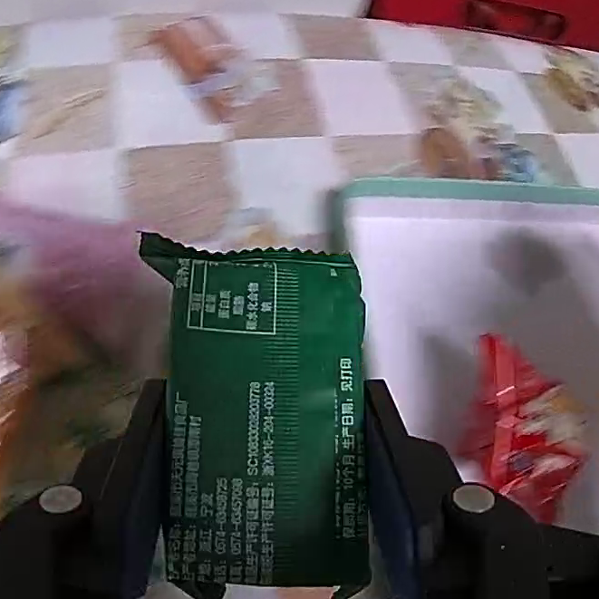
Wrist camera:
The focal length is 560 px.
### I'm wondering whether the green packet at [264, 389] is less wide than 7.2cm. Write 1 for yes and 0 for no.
1

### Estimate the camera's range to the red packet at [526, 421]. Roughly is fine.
20cm.

